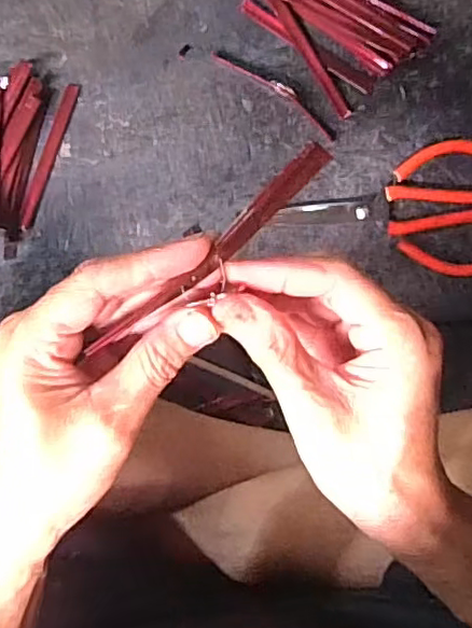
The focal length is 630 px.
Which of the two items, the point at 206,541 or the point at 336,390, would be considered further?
the point at 206,541

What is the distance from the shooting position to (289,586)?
1.571 ft

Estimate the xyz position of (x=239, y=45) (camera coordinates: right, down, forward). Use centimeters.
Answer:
(0.4, -25.5, 56.6)

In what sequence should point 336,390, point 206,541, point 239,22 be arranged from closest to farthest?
point 336,390
point 206,541
point 239,22

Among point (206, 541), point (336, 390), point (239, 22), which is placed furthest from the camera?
point (239, 22)

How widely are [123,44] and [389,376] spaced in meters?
0.448

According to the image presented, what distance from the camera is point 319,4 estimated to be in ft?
1.788

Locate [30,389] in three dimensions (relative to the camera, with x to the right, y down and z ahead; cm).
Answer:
(-8.1, 2.9, 24.9)

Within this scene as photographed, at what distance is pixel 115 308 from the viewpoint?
27.4 centimetres

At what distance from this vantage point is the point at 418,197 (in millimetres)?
559

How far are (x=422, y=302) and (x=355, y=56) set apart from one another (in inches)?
9.05

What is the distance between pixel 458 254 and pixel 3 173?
16.42 inches

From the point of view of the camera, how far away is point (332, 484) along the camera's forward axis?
281 millimetres

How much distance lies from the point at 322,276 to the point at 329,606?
28.7 cm

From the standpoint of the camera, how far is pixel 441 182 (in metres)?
0.557

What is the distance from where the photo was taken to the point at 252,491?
1.637 feet

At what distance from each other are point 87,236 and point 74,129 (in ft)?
0.342

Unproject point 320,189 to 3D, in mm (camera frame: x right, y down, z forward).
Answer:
(76, -115, 562)

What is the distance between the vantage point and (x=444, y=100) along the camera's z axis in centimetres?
55.3

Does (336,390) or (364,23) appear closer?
(336,390)

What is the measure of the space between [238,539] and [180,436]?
0.287ft

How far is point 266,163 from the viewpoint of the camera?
0.565 m
